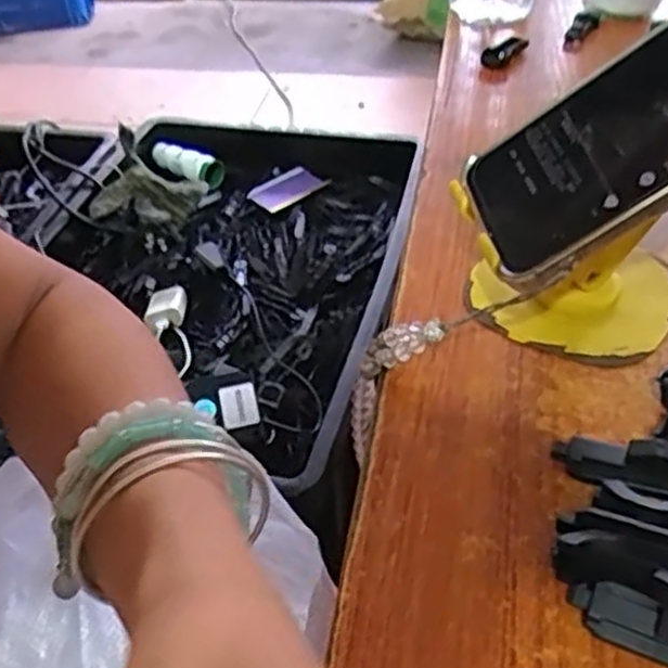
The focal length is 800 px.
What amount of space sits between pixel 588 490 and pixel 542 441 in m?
0.025

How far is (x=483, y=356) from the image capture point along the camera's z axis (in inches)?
13.58

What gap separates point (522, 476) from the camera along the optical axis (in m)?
0.296

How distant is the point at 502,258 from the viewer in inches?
12.38

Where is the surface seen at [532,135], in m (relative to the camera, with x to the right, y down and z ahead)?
(0.086, -0.086, 0.340)

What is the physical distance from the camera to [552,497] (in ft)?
0.950

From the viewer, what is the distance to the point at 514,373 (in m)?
0.335

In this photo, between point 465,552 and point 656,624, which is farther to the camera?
point 465,552

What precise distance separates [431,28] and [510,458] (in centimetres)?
185.2

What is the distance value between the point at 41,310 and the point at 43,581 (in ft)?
0.493

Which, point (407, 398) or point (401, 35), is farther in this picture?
point (401, 35)

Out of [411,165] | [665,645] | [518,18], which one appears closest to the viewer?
[665,645]

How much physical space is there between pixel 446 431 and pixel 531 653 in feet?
0.297

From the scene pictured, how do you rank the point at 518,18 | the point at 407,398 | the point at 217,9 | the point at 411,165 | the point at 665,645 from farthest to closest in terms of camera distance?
1. the point at 217,9
2. the point at 411,165
3. the point at 518,18
4. the point at 407,398
5. the point at 665,645

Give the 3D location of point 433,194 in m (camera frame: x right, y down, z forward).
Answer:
(0.054, -0.076, 0.432)

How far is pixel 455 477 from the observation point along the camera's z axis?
0.972 feet

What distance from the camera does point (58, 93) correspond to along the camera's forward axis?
2.066 meters

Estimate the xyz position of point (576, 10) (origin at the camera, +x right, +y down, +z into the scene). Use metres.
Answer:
(0.185, -0.247, 0.600)

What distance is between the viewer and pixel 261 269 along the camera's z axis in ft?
3.158

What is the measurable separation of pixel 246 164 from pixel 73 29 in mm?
1395

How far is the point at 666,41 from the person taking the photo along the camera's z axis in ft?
1.050

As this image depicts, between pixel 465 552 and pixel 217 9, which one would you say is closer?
pixel 465 552

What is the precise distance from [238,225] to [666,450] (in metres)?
0.802
